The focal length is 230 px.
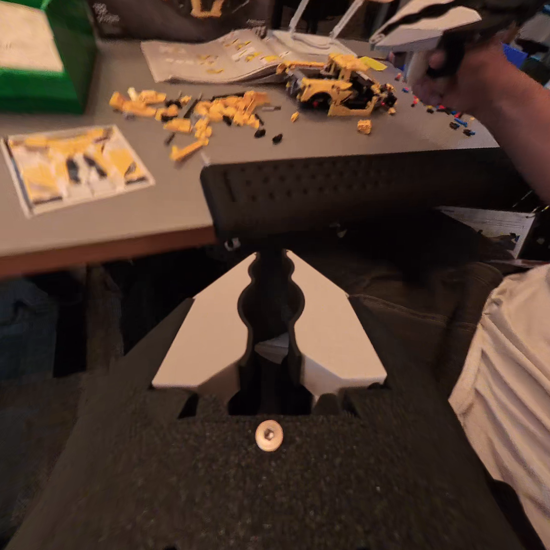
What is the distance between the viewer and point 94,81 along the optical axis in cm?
36.9

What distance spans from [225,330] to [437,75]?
39.3cm

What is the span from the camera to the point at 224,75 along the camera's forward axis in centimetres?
45.0

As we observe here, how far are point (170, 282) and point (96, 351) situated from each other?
62.2 cm

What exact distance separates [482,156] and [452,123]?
0.548 ft

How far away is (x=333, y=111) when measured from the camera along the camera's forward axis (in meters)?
0.44

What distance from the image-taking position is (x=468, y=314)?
28.7 centimetres

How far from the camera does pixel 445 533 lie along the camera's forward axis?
0.04 meters

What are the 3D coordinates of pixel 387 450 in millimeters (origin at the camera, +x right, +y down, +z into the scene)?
(23, 36, 47)

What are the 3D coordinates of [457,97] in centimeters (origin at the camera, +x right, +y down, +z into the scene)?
(24.9, -24.2, 31.5)

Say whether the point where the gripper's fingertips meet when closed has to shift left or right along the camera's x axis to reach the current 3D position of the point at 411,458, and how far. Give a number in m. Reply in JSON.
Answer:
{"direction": "right", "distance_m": 0.027}

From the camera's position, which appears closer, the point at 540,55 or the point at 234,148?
the point at 234,148

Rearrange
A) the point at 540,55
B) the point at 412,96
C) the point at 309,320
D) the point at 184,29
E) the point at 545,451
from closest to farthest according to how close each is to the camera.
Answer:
the point at 309,320
the point at 545,451
the point at 184,29
the point at 412,96
the point at 540,55

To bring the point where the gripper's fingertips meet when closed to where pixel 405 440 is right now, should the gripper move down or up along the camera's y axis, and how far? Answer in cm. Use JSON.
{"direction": "down", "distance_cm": 5.1}

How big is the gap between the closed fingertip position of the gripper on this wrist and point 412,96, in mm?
697

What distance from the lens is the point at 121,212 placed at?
23.7cm

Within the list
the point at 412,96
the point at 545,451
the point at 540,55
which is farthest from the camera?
the point at 540,55

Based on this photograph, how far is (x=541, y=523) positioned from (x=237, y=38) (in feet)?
2.74

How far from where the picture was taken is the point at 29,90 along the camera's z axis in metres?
0.27

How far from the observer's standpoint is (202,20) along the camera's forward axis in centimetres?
50.8

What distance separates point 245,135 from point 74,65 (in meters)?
0.23

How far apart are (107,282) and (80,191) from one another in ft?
2.62

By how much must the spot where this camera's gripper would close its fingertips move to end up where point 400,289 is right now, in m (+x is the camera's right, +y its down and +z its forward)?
(0.181, 0.035, 0.182)

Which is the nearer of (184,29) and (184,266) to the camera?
(184,266)

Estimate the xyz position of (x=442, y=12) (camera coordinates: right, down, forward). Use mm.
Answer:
(184, -288, 254)

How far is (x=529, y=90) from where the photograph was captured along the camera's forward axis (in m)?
0.29

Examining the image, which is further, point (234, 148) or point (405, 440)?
point (234, 148)
